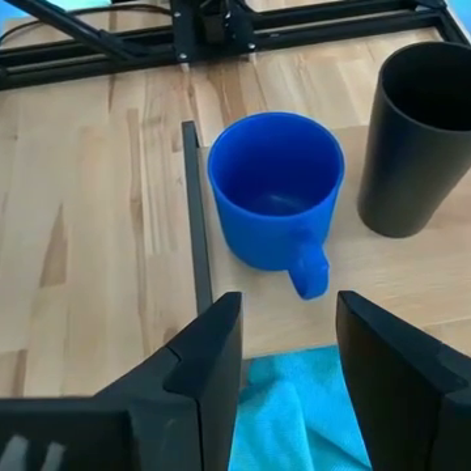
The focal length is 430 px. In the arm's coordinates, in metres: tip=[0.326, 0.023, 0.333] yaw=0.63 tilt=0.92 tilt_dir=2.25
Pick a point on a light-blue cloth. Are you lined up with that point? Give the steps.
Light-blue cloth: pixel (296, 429)
Going straight down, the gripper lands at: (286, 443)
Error right in the picture ≈ 0.009 m
Error up in the picture ≈ 0.011 m
Picture right, in the arm's axes = (cos(yaw), sin(yaw)) = (cos(0.63), sin(0.63)) = (0.808, 0.589)
Picture up, in the arm's axes = (-sin(yaw), cos(yaw)) = (-0.589, 0.808)
Move = error right × picture right + error up × picture up = 0.009 × (0.808, 0.589) + 0.011 × (-0.589, 0.808) = (0.001, 0.014) m
Goal = tip + move = (0.326, 0.023) + (0.001, 0.014) = (0.327, 0.037) m
Length of the move = √(0.001² + 0.014²) = 0.014 m
Lined up (within 0.02 m)? 0.014 < 0.02, so yes
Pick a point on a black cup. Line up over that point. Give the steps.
Black cup: pixel (445, 97)
Going straight down, the gripper lands at: (286, 443)
Error right in the picture ≈ 0.109 m
Error up in the picture ≈ 0.183 m
Picture right, in the arm's axes = (cos(yaw), sin(yaw)) = (cos(0.63), sin(0.63)) = (0.808, 0.589)
Picture up, in the arm's axes = (-sin(yaw), cos(yaw)) = (-0.589, 0.808)
Move = error right × picture right + error up × picture up = 0.109 × (0.808, 0.589) + 0.183 × (-0.589, 0.808) = (-0.020, 0.212) m
Goal = tip + move = (0.326, 0.023) + (-0.020, 0.212) = (0.306, 0.235) m
Length of the move = √((-0.020)² + 0.212²) = 0.213 m
Lined up to begin with (within 0.02 m)? 0.213 ≥ 0.02, so no
